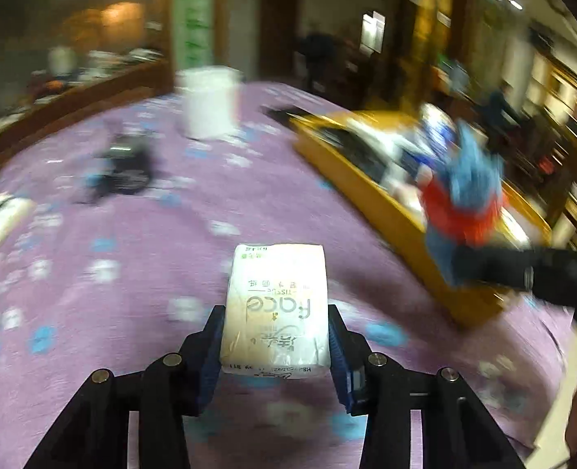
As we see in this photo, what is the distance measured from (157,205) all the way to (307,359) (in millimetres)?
218

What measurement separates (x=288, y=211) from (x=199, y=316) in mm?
130

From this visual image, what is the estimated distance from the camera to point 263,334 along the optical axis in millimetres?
96

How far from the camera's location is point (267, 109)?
46.8 centimetres

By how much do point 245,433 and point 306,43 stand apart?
3.384 meters

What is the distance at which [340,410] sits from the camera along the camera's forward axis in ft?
0.391

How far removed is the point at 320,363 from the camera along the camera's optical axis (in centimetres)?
9.0

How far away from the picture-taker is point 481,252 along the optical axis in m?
0.094

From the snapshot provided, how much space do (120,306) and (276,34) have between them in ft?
17.231

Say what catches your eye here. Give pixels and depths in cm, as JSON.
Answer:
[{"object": "toy", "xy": [463, 195], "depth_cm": 8.9}, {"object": "tray", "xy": [373, 195], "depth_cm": 21.7}, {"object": "white tissue pack", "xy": [277, 305], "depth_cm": 10.5}, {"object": "purple flowered tablecloth", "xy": [143, 232], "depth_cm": 20.7}]

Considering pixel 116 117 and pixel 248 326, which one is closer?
pixel 248 326

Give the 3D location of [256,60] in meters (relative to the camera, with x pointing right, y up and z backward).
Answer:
(-0.542, 3.313, -3.946)

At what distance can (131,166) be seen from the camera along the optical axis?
0.227m

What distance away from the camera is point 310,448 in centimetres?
10.2

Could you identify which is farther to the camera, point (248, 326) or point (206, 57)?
point (206, 57)

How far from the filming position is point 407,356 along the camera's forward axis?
0.473ft

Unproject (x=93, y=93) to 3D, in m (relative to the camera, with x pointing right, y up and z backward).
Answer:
(-0.816, 0.624, -0.713)

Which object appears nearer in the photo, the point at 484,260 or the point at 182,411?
the point at 182,411
